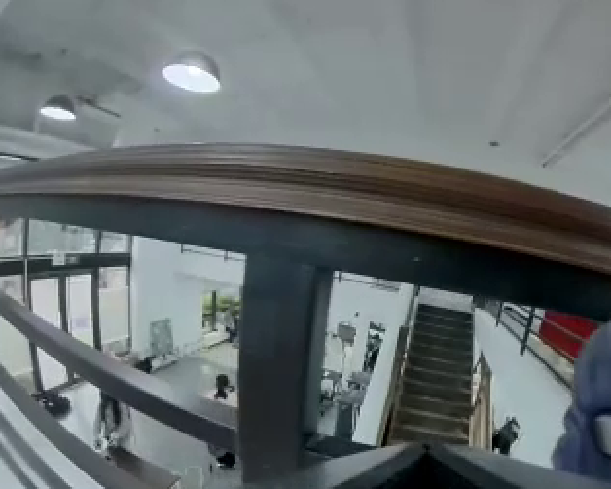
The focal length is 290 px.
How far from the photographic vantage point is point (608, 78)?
230.1 centimetres

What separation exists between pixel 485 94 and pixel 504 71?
0.746 m

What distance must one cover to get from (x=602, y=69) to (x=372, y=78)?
3469 millimetres

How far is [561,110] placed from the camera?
342.2cm

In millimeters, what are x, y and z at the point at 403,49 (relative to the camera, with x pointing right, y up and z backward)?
(1157, 2825, -3835)

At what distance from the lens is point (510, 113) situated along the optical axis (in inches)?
166.62

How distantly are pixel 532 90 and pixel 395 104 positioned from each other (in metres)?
2.539

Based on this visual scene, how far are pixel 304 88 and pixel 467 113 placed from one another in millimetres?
3049

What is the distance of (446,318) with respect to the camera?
5653 millimetres

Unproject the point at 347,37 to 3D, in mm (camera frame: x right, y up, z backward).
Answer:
(373, 2905, -3937)

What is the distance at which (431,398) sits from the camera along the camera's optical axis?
420.6 cm

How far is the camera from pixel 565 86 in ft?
9.588

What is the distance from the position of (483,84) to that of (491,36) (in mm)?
1110

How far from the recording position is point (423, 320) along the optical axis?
572.3 cm

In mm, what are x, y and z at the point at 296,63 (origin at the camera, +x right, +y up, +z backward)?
(-306, 2947, -4838)

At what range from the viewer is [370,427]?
97.66 inches

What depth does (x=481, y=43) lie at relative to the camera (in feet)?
10.090
